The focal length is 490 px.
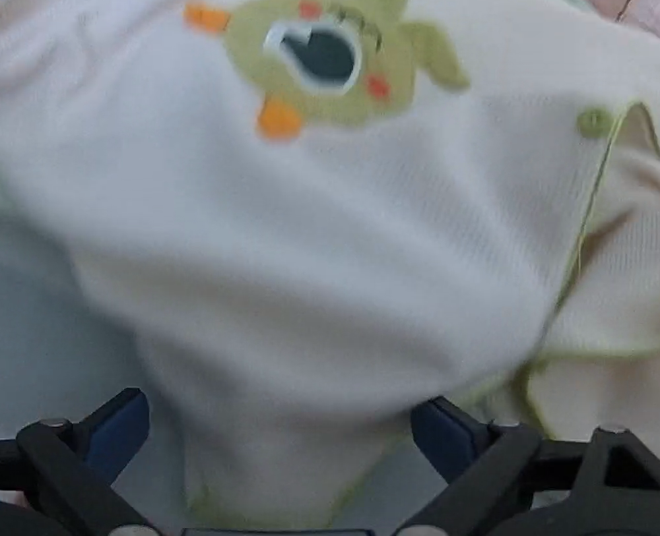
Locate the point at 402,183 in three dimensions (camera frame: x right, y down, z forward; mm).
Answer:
(26, -30, 172)

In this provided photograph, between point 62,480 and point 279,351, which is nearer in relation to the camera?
point 62,480

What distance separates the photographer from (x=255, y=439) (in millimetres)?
135

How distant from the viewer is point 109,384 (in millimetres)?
164

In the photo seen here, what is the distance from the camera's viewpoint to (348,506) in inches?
6.46

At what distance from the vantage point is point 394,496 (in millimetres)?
169

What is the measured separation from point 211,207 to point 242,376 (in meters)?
0.05

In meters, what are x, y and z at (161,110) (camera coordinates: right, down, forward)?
(-0.060, -0.058, 0.164)

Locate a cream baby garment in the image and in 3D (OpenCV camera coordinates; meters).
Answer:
(303, 217), at (-0.008, -0.015, 0.150)

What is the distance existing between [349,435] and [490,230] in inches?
3.41

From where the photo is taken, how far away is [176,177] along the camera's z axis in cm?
15.2

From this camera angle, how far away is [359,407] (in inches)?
5.32

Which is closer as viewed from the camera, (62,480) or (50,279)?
(62,480)

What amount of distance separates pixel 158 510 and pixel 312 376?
76 millimetres

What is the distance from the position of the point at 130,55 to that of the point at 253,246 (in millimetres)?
105

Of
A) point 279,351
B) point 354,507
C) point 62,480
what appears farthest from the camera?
point 354,507

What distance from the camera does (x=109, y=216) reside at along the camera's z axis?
0.14 metres

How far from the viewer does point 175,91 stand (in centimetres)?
16.9
